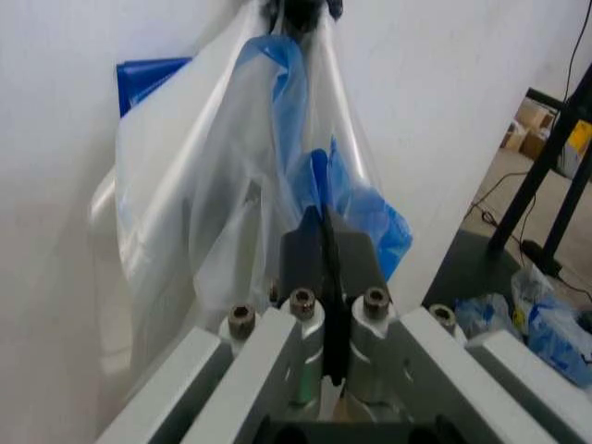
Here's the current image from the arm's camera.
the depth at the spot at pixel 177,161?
20.2cm
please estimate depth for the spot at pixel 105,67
22.2cm
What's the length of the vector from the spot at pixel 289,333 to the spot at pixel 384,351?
2.7cm
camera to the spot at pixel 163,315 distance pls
22.4cm
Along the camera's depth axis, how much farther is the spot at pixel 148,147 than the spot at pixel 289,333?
13.0cm
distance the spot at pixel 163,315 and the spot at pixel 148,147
9.4cm
